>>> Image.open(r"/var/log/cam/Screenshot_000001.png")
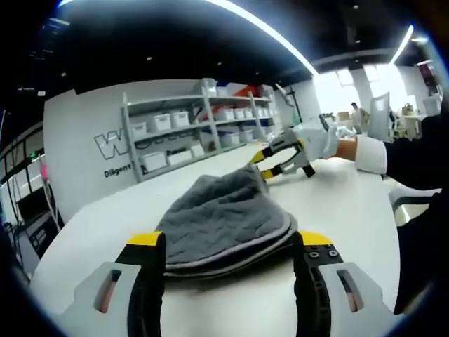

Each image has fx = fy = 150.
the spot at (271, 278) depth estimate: 103 mm
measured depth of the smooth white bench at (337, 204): 172 mm
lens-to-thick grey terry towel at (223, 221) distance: 172 mm
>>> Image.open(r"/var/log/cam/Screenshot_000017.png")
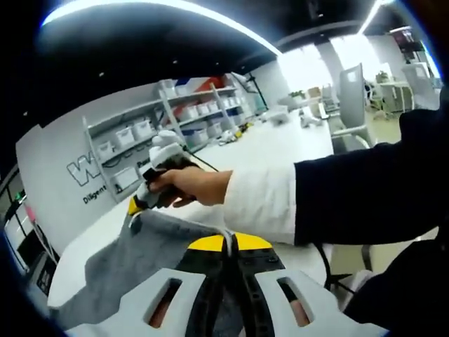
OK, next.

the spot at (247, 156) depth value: 609 mm
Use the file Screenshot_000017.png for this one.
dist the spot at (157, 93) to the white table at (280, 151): 3012 mm
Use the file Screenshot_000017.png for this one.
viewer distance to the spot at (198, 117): 3011 mm
